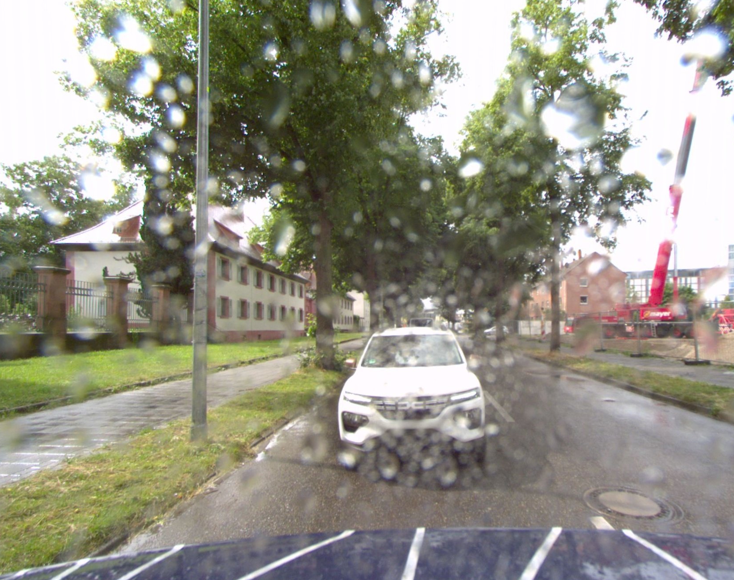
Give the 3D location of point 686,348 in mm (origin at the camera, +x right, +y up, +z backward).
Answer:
(28167, -5052, -31533)

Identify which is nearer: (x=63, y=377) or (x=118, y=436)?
(x=118, y=436)

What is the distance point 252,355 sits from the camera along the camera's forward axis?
17471 millimetres

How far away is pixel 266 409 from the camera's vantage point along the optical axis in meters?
7.84

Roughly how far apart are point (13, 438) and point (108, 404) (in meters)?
2.26

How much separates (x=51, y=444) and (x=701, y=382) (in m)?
13.0

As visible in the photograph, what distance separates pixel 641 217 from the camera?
600 inches

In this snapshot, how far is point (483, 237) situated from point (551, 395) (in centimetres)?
1751

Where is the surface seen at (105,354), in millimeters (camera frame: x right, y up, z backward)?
(-10997, -2879, -18841)

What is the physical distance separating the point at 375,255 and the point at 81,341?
1413cm

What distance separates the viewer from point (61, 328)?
1871cm

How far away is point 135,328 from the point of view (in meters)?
27.8

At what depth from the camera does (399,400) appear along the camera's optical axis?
4014 mm

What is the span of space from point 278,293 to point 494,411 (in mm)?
38223

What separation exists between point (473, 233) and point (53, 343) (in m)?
21.3

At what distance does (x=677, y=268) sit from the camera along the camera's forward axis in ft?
134

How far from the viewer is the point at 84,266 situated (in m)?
32.3

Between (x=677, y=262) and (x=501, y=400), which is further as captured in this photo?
(x=677, y=262)

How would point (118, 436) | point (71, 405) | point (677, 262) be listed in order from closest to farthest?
1. point (118, 436)
2. point (71, 405)
3. point (677, 262)

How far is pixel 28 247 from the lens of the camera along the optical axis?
122 feet

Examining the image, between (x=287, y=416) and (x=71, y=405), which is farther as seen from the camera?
(x=71, y=405)

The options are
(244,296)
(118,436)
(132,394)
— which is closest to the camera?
(118,436)

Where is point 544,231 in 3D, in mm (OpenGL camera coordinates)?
(11748, 3815, -25422)
